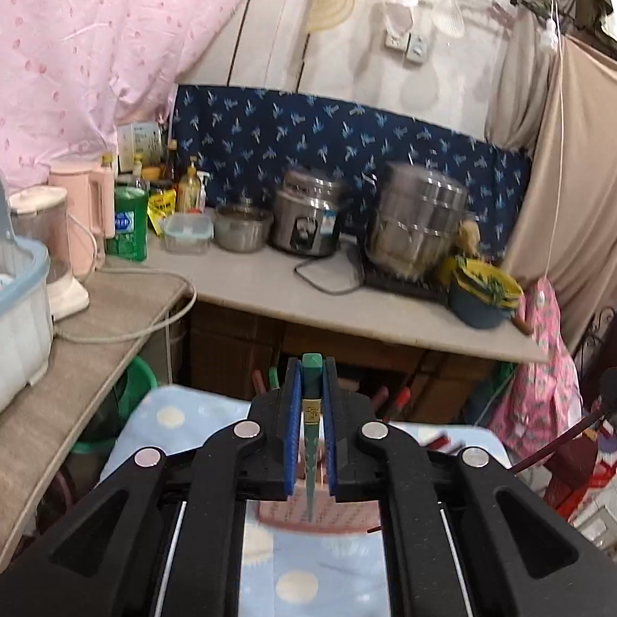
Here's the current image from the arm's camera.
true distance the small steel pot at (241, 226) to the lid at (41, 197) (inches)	23.1
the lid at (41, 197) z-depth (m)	0.414
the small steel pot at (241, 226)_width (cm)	17.4
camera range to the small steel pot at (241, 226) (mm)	935
